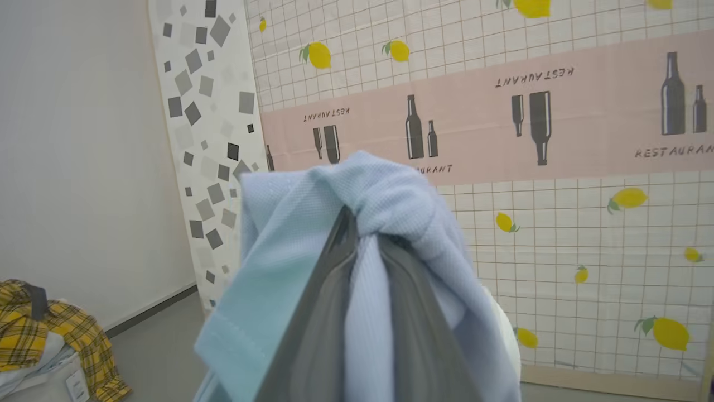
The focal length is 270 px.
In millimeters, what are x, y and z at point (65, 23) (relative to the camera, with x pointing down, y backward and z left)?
(-745, -1105, 1288)

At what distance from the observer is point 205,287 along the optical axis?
4.151 ft

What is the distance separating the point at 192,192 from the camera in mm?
1172

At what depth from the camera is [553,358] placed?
750 millimetres

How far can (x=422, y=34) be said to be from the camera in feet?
2.401

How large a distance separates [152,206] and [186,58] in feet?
2.811

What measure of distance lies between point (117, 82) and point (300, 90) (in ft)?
3.612

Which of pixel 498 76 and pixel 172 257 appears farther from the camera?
pixel 172 257

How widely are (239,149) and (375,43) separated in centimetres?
61.8

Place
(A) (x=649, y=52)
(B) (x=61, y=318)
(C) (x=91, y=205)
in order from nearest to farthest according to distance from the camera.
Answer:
1. (A) (x=649, y=52)
2. (B) (x=61, y=318)
3. (C) (x=91, y=205)

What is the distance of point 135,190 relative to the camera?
1.376m

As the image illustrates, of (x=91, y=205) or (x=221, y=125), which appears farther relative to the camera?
(x=91, y=205)

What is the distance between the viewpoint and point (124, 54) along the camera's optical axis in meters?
1.321

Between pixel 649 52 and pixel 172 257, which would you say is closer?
pixel 649 52

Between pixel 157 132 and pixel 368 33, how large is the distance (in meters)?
1.331

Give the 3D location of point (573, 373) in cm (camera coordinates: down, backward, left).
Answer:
(51.9, -73.5, -61.6)

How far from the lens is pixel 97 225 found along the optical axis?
123.0 centimetres

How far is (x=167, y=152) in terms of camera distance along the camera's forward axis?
151.8 centimetres

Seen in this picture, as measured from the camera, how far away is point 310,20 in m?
0.837

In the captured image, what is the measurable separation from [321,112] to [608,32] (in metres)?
0.759

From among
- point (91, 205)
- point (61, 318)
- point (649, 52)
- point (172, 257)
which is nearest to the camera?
point (649, 52)

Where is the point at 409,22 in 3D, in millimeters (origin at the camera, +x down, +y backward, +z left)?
(-465, -737, -146)

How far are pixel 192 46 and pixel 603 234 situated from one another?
1.454 meters
